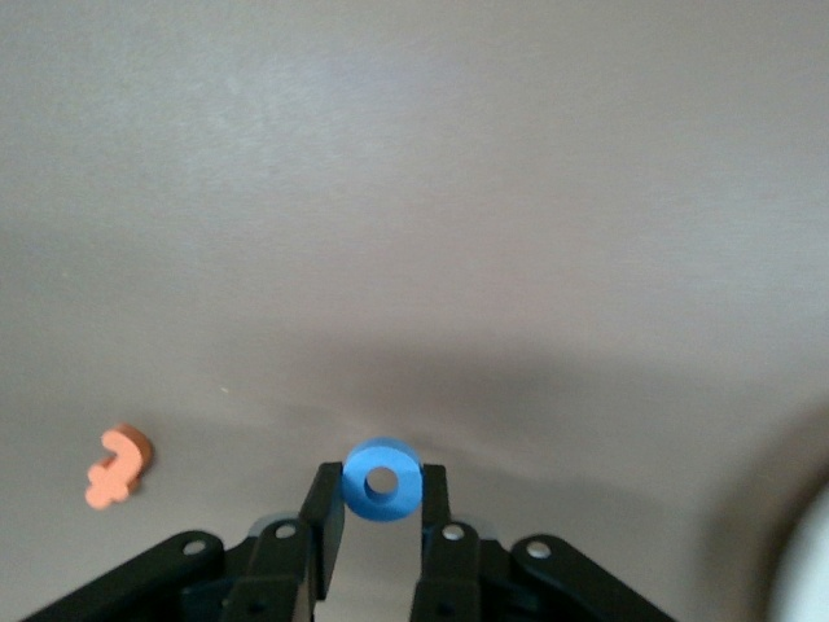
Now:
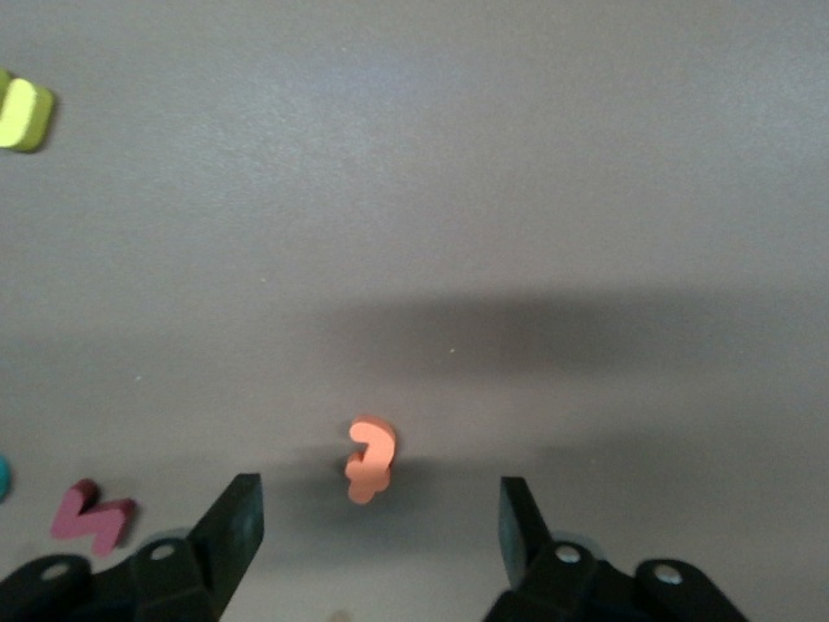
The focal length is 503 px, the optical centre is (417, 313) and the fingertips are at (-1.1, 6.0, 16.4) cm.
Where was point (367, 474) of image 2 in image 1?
[108, 479]
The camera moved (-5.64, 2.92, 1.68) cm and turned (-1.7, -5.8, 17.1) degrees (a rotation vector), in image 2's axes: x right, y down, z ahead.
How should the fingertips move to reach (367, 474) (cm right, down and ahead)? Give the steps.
In image 1: (108, 479)
Lens distortion: small
Corrected for the turn = (108, 479) rotated by (1.7, 5.8, -17.1) degrees = (232, 526)
Disparity in x = 232 − 367 = -135 px
Pixels from centre = 232 − 417 = -185 px
Depth = (focal length × move right − pixels from centre × move ahead) / disparity = (503 × (-5.64) − (-185) × 1.68) / (-135) = (-2836.92 − (-310.8)) / (-135) = -2526.12 / (-135) = 18.7 cm
Right of the camera = (x − centre x) × depth / focal length = (367 − 417) × 18.7 / 503 = -1.9 cm
Down from the camera = (y − centre y) × depth / focal length = (474 − 313) × 18.7 / 503 = 6.0 cm
From the fingertips = (right, down, depth) − fingertips = (-1.9, 6.0, 18.7) − (-1.1, 6.0, 16.4) = (-0.8, 0.0, 2.3) cm
Would the fingertips close on that exact spot? no
